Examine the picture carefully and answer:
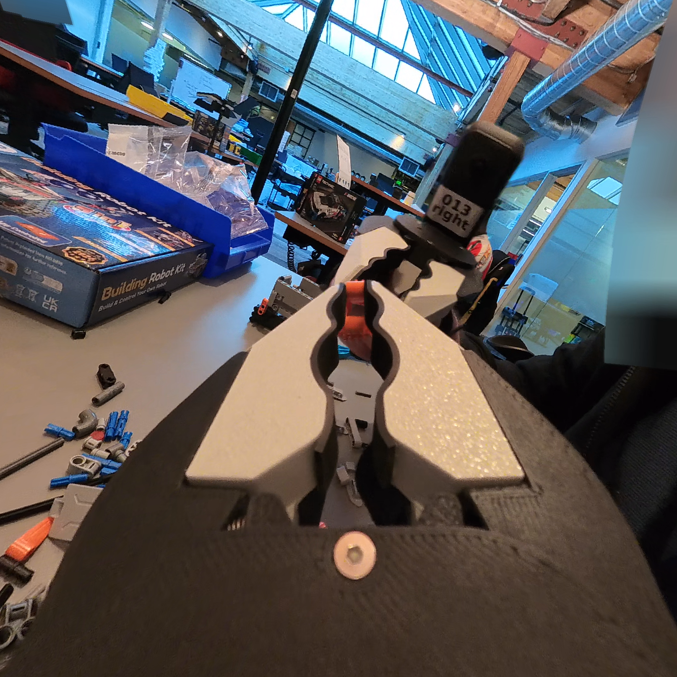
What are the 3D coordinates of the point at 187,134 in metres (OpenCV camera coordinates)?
(-0.232, -0.318, 0.520)

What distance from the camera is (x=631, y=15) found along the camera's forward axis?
1.938 m

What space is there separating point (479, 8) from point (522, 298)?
10.268 feet

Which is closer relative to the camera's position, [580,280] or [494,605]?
[494,605]

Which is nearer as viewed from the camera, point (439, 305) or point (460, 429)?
point (460, 429)

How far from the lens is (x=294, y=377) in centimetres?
8.8

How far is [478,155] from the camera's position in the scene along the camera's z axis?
22.4 cm

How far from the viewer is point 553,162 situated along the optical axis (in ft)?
14.533

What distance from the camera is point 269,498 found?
62 mm

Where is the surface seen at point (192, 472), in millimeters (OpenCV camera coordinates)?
(-27, 25, 67)

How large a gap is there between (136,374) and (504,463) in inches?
12.18

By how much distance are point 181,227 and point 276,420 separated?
0.504 m

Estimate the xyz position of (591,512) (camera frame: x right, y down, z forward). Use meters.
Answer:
(0.044, 0.030, 0.057)

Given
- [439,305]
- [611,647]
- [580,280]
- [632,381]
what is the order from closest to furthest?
[611,647]
[439,305]
[632,381]
[580,280]

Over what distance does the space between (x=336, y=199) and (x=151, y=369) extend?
1.711m

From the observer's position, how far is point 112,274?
1.020 feet

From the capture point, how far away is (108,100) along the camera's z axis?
179.7cm

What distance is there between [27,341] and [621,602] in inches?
14.43

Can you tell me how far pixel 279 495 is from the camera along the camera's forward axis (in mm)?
69

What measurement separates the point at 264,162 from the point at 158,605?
5.627ft

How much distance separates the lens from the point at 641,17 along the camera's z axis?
188.0 centimetres

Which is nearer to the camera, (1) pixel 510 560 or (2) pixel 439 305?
(1) pixel 510 560

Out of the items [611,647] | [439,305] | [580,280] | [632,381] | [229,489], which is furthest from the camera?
[580,280]
